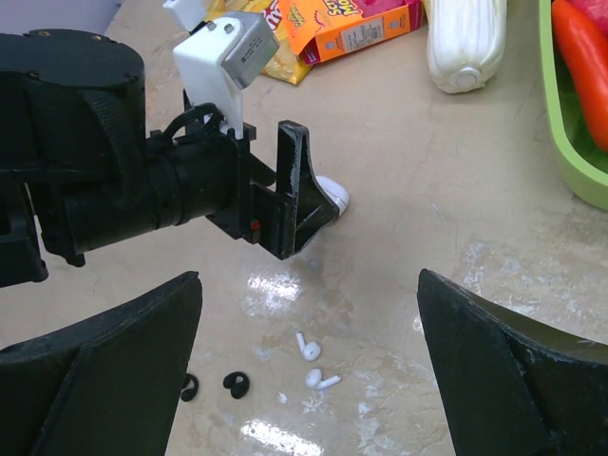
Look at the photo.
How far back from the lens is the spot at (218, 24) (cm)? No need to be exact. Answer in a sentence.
From the lens, the spot at (218, 24) is about 23 cm away.
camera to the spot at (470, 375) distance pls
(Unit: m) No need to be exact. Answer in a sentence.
The spot at (470, 375) has a depth from the camera of 0.10 m.
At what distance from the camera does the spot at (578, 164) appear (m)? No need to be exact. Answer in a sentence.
The spot at (578, 164) appears at a camera distance of 0.27 m.
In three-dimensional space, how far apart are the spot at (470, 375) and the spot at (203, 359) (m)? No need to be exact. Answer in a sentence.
A straight line from the spot at (470, 375) to the spot at (203, 359) would be 0.35 m long.
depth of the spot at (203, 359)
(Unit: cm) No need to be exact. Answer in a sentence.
From where the picture was taken, the spot at (203, 359) is about 39 cm away.
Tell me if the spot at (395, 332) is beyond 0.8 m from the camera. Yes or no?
no
